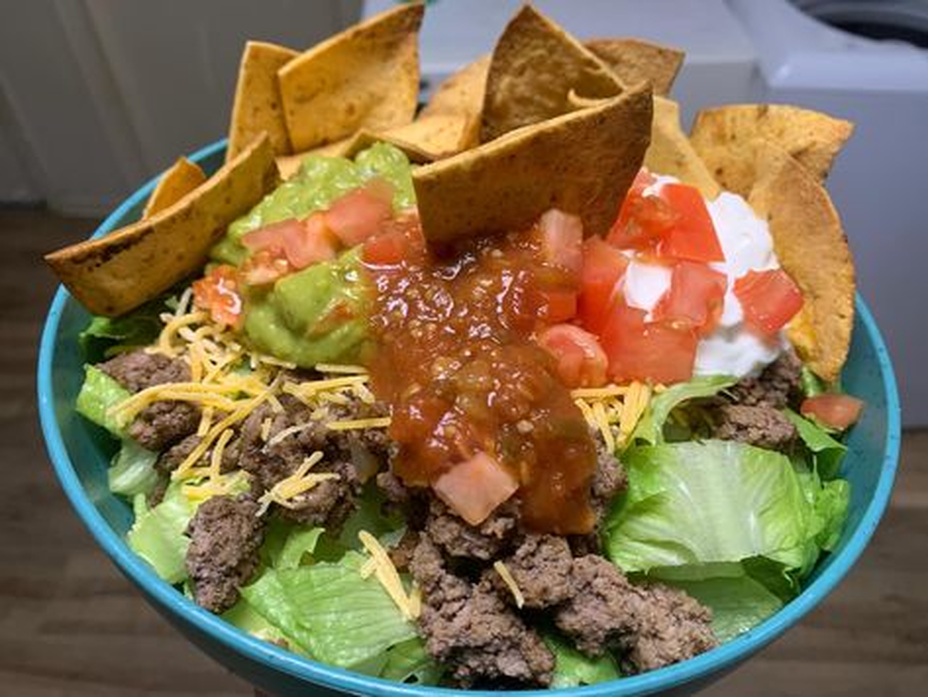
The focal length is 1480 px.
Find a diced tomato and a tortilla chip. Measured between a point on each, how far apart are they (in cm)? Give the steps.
Diced tomato: at (599, 281), depth ≈ 34.2 cm
Tortilla chip: at (807, 256), depth ≈ 36.5 cm
Gap in the image plane ≈ 5.4 cm
Depth gap = 36.5 - 34.2 = 2.3 cm
Total distance = √(gap in the image plane² + depth gap²) = √(5.4² + 2.3²) = 5.9 cm
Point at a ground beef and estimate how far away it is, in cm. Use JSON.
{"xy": [632, 617], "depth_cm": 30.5}
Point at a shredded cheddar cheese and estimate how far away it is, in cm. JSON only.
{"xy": [389, 576], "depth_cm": 31.0}
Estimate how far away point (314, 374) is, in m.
0.338
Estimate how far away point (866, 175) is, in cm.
46.0
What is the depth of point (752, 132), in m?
0.390
